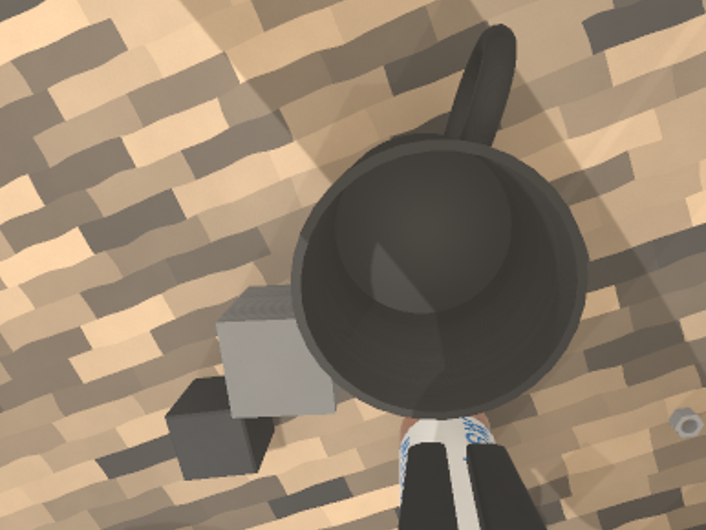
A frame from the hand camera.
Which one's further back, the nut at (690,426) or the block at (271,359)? That's the nut.
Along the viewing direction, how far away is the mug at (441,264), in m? Maybe 0.220 m.
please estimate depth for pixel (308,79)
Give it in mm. Looks like 207 mm.
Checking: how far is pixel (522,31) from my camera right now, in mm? The depth is 193 mm.
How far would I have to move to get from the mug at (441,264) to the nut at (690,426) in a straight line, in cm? Somewhere around 15.9 cm.
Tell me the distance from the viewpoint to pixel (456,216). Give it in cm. Depth: 21.3 cm.
